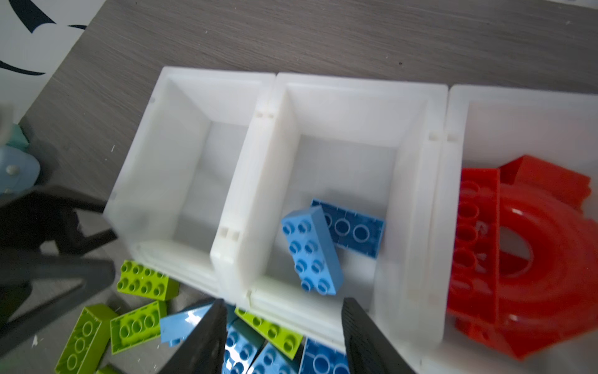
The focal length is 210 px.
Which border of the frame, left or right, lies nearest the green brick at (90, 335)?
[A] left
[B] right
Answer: [A] left
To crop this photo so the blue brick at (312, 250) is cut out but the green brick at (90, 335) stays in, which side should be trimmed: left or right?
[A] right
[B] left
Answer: [A] right
